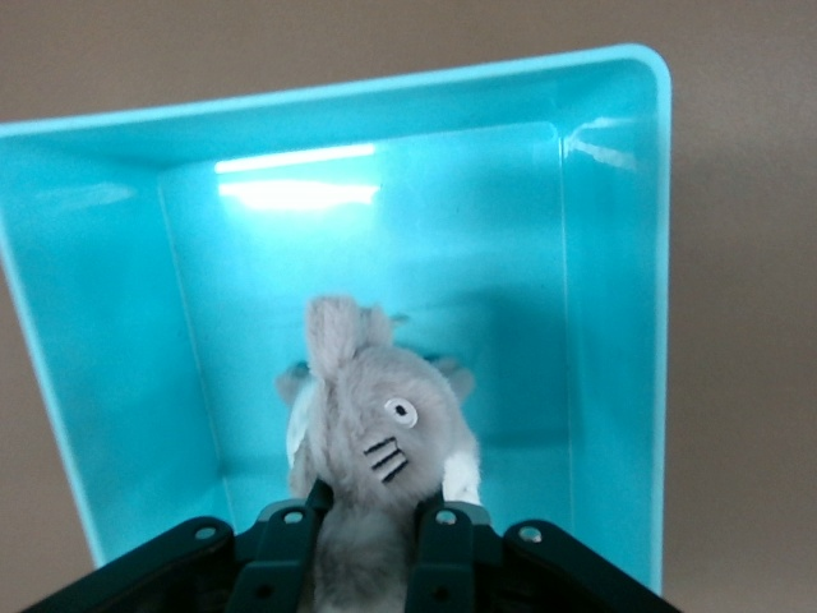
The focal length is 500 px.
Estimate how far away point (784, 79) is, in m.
0.251
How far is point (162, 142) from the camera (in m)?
0.213
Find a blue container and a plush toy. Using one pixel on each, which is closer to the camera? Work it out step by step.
Blue container: pixel (613, 319), depth ≈ 22.3 cm
Plush toy: pixel (377, 434), depth ≈ 13.0 cm
Depths: 13.0 < 22.3
Closer: plush toy
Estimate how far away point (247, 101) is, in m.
0.171
